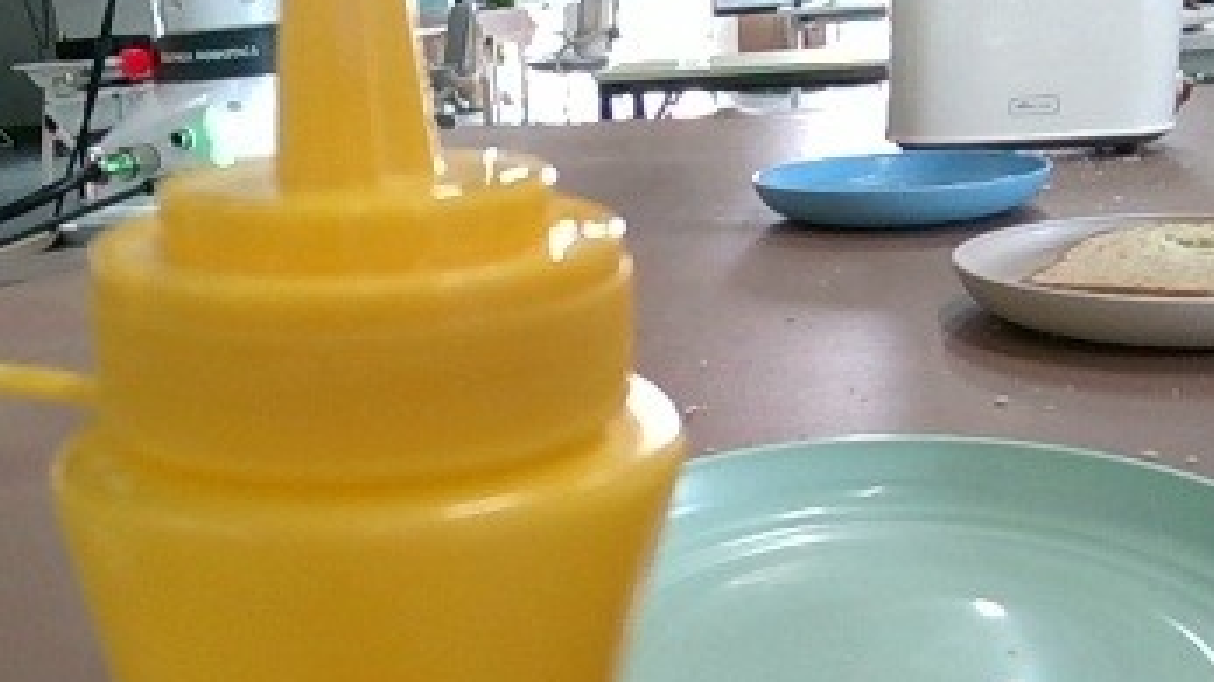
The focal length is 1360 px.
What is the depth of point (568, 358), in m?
0.079
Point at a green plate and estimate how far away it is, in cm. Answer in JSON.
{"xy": [963, 652], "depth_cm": 32.8}
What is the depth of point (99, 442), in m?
0.081
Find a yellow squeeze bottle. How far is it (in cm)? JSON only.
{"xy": [365, 484], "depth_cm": 7.6}
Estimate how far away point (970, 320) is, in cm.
63.8
